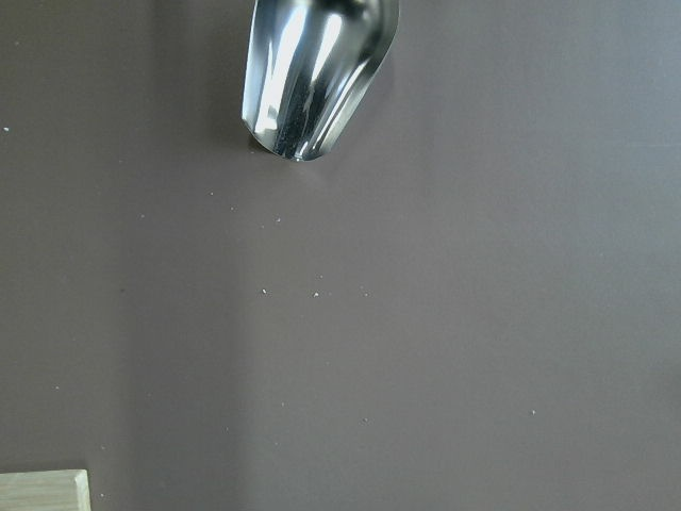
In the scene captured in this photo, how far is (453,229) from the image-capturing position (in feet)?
1.226

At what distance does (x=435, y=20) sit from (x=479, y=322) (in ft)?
0.753

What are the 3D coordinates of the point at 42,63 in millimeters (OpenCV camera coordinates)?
(-222, -141, 363)

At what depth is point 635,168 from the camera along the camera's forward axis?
376 mm

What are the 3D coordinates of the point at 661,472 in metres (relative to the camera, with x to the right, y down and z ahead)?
(0.250, 0.171, 0.383)

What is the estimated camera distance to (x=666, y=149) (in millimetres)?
376

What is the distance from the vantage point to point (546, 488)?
1.249 ft

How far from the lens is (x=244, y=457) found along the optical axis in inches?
14.75

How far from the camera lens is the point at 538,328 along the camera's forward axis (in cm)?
37.7

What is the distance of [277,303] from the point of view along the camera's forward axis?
0.372 metres

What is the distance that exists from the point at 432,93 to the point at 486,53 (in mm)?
51

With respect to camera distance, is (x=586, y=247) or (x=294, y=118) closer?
(x=294, y=118)

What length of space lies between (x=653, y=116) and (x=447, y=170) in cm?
16.4

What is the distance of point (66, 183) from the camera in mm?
366

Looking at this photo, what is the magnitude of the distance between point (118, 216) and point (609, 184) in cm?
37.2

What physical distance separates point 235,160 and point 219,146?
0.016 meters

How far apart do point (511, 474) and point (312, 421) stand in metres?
0.159

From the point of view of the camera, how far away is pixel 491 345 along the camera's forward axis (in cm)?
37.7

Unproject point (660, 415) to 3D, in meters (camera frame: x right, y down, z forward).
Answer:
(0.248, 0.126, 0.382)
